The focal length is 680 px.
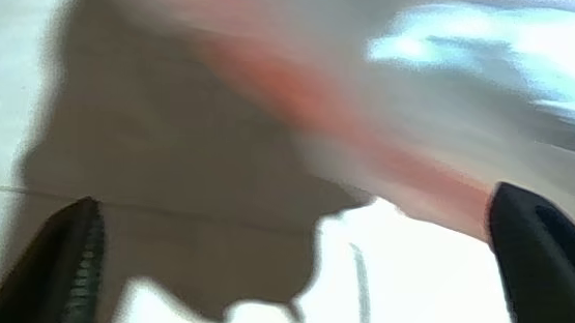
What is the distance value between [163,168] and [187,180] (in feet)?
0.058

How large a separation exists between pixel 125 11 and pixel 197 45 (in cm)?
4.9

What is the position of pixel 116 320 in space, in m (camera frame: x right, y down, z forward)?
(-0.122, 0.113, 0.461)

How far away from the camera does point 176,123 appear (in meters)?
0.434

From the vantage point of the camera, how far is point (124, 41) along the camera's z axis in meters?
0.427

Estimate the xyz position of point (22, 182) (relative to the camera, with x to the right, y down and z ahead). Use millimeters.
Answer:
(-183, 15, 450)

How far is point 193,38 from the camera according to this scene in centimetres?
42.3

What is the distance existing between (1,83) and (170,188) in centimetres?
13.2

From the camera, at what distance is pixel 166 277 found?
0.450 metres

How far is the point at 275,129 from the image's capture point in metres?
0.431

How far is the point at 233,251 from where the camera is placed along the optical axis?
1.451ft

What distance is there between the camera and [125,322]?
0.456 meters

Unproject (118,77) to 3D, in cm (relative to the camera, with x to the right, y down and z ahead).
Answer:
(-10.9, -5.3, 43.2)

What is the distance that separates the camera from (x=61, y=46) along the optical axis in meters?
0.432

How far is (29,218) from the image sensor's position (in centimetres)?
45.5
